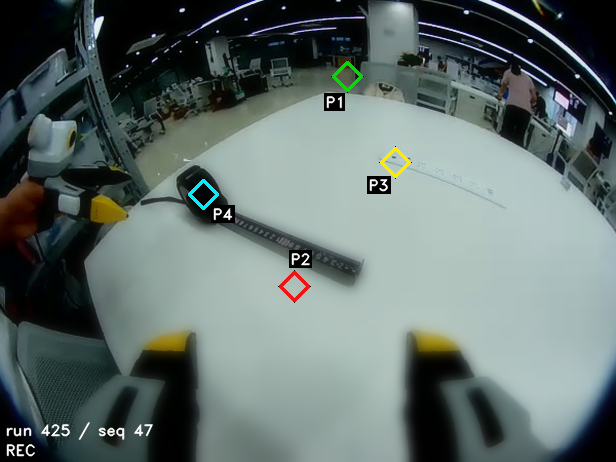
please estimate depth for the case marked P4 29.5 centimeters
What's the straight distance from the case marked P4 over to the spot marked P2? 18.9 centimeters
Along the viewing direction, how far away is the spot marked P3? 41.1 centimeters
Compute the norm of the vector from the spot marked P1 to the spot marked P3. 614.3 centimeters
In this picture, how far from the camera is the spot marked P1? 485.7 centimeters
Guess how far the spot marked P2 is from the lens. 24.4 centimeters
